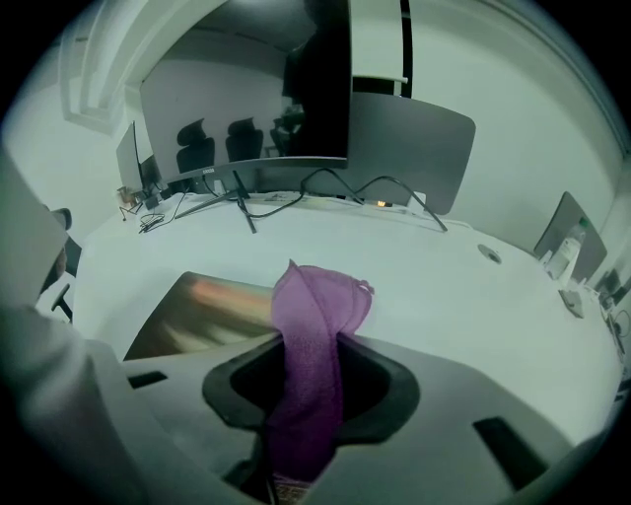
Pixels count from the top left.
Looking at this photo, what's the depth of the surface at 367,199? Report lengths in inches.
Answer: Around 13.5 inches.
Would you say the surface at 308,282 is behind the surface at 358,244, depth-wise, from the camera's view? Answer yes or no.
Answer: no
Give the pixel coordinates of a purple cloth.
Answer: 318,314
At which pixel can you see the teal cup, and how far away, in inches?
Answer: No teal cup in view, so I can't say.
